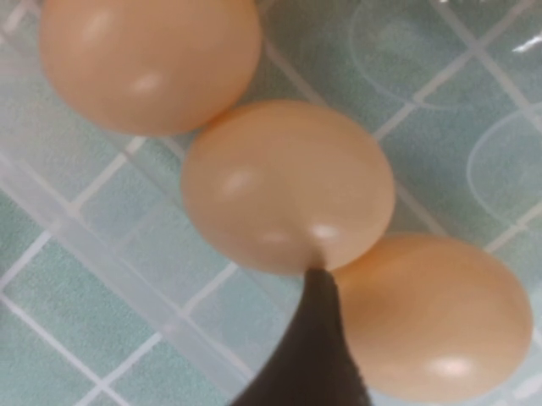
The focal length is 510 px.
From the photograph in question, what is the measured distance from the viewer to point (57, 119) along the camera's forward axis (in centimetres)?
15.2

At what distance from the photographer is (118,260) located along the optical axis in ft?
0.538

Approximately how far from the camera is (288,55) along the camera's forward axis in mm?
142

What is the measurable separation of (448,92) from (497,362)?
0.234 ft

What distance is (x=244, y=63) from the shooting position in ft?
0.379

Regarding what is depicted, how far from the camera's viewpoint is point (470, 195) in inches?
5.89

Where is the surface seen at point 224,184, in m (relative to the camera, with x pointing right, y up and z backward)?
(-0.009, 0.006, -0.117)

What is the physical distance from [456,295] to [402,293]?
12mm

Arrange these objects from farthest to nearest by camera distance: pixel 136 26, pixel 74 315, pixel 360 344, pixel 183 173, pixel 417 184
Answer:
pixel 74 315, pixel 417 184, pixel 183 173, pixel 136 26, pixel 360 344

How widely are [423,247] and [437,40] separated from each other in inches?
2.21

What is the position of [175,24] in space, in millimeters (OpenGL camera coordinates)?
(-18, 38, -106)

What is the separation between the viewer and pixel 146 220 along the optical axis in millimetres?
160

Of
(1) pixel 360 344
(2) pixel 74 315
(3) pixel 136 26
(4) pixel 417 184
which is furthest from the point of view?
(2) pixel 74 315

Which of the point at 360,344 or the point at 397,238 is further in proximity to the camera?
the point at 397,238

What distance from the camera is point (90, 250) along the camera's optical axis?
6.43 inches

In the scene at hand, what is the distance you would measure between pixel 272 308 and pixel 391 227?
46 mm

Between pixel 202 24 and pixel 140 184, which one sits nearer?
pixel 202 24

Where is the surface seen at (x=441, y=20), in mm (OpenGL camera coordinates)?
(47, 50, -137)

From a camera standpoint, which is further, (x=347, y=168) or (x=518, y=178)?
(x=518, y=178)

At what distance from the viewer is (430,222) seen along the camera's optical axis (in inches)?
6.02

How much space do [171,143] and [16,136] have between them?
47 millimetres

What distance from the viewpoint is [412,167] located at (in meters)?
0.148

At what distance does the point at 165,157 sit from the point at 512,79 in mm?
100
